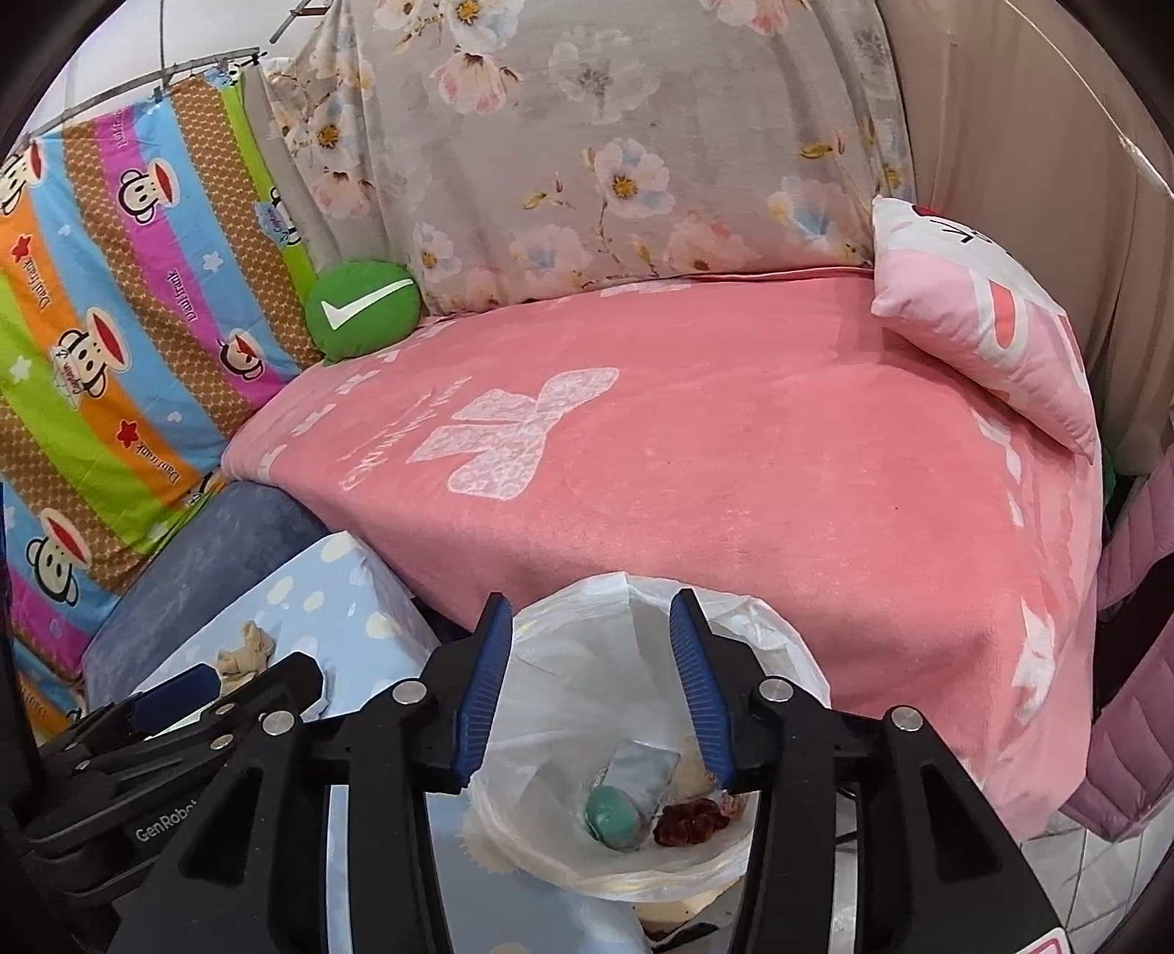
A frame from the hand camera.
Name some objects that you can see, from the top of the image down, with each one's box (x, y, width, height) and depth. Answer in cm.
- green round object: [306, 261, 117, 102], 108.5 cm
- pink blanket: [224, 270, 877, 567], 27.2 cm
- white plastic trash bag: [470, 573, 360, 330], 40.4 cm
- green round object: [585, 785, 63, 66], 37.0 cm
- dark red crumpled wrapper: [653, 798, 78, 49], 34.8 cm

